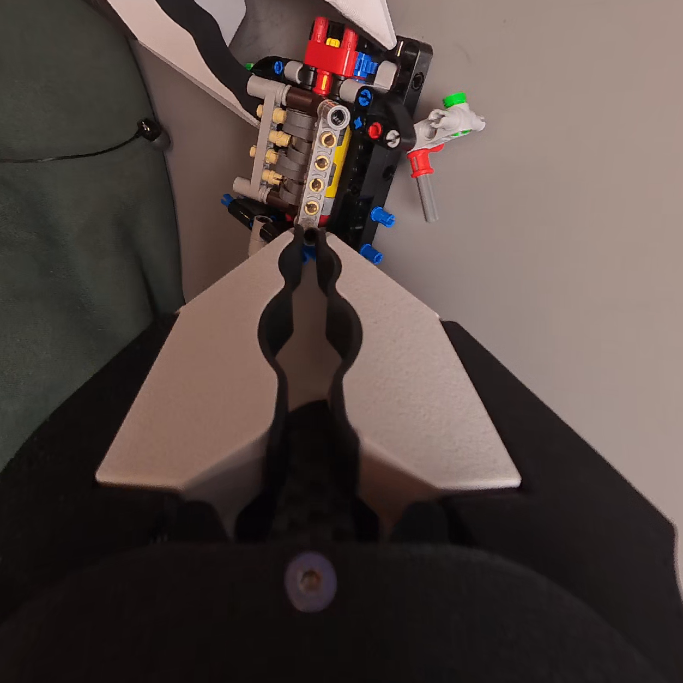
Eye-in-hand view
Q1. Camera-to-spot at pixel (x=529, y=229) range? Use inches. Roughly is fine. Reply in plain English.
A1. The camera is 5 inches from the spot at pixel (x=529, y=229).

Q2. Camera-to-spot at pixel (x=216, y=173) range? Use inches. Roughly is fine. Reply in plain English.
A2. The camera is 9 inches from the spot at pixel (x=216, y=173).

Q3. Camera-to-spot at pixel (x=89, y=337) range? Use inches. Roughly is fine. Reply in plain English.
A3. The camera is 10 inches from the spot at pixel (x=89, y=337).

